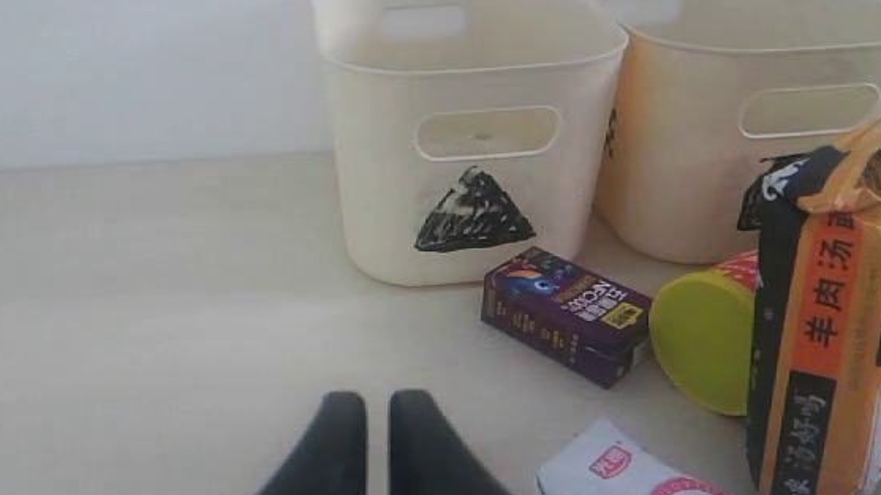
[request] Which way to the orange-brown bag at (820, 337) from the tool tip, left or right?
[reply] Right.
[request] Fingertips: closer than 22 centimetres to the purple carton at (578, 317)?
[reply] No.
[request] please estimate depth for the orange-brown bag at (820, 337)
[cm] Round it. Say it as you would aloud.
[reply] Twenty-seven centimetres.
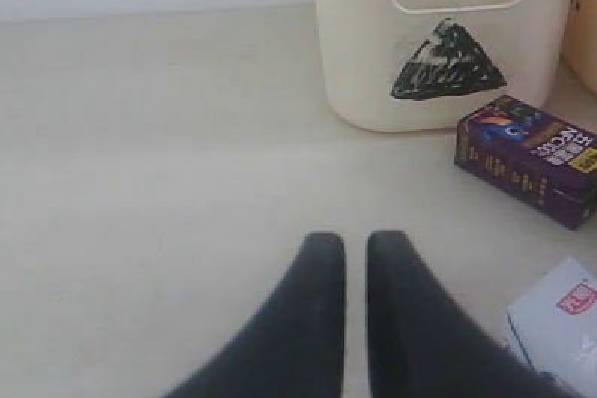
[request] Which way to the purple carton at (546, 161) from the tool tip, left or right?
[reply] Right.
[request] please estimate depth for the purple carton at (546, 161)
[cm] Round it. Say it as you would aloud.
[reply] Forty centimetres.
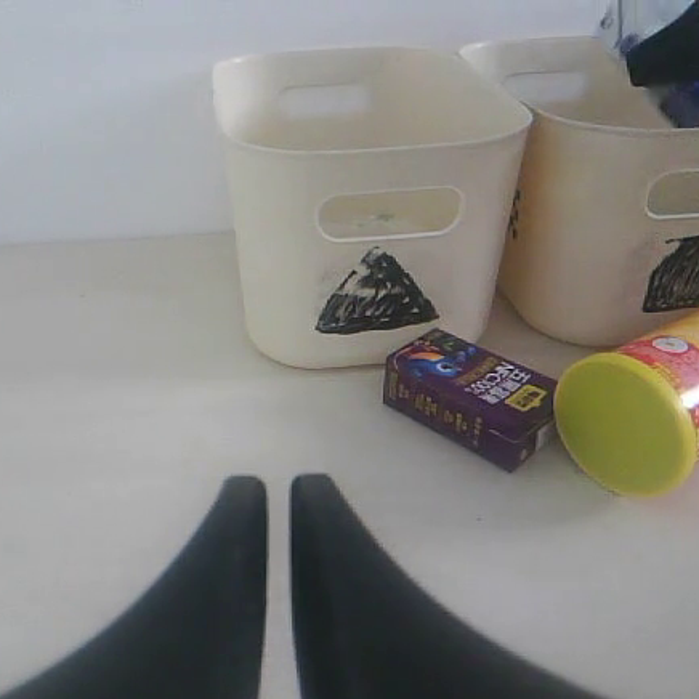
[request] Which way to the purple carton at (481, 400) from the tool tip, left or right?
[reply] Right.
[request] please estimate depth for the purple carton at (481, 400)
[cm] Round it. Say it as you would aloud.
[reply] Forty centimetres.
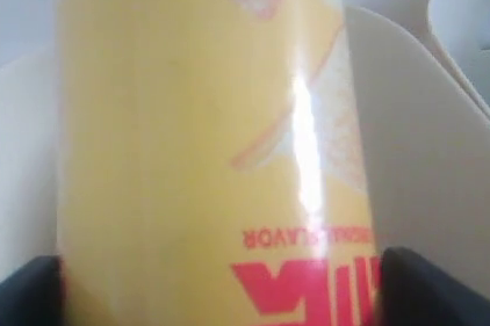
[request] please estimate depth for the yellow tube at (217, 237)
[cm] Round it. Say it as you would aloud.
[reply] Nine centimetres.
